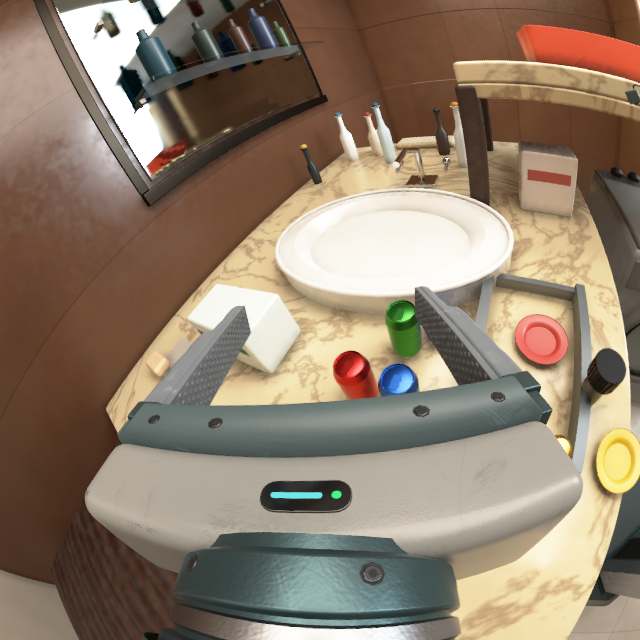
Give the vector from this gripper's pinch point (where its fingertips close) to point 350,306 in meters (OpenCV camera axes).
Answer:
(0.062, -0.023, 0.419)

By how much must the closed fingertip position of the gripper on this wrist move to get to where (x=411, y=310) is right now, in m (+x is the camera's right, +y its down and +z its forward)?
(0.144, -0.009, 0.236)

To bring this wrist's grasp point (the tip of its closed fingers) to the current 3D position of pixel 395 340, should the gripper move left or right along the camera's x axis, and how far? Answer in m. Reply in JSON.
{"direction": "right", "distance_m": 0.124}

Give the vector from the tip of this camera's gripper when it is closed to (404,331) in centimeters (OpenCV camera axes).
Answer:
(13.1, 2.6, 23.4)

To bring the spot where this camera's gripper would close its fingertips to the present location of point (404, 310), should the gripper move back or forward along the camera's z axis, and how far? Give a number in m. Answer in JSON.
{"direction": "forward", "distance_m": 0.240}

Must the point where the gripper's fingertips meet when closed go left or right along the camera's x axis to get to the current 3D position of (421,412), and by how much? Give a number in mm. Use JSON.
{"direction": "right", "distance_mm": 19}

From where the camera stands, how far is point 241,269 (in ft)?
3.19

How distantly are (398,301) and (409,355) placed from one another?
105 mm

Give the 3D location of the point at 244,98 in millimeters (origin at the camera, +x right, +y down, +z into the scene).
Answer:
(-334, -980, 924)

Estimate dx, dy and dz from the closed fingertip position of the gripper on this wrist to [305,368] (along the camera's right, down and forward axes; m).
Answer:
(-0.038, 0.110, 0.373)

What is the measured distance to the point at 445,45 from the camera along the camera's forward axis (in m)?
1.22

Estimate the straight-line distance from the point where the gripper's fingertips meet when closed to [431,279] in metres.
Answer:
0.40

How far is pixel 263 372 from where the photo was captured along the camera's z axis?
615mm

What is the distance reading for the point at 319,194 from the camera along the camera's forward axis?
1.20 metres

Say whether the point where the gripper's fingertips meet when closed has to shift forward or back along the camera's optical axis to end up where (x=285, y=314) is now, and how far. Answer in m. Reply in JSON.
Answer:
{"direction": "forward", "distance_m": 0.388}

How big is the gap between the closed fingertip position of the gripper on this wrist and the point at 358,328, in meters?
0.40

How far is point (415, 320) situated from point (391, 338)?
6.1 cm

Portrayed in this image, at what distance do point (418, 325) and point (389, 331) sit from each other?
0.168ft

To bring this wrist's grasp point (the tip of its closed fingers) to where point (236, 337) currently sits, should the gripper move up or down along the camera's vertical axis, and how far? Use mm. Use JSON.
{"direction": "down", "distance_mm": 19}

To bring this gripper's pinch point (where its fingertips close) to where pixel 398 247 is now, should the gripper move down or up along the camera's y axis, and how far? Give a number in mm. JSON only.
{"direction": "up", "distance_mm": 185}
